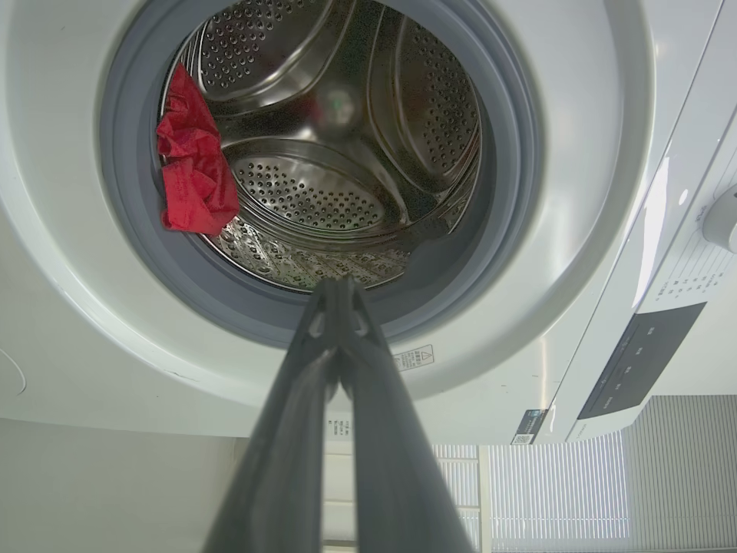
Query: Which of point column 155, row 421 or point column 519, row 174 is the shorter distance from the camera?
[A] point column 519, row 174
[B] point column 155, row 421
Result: [A]
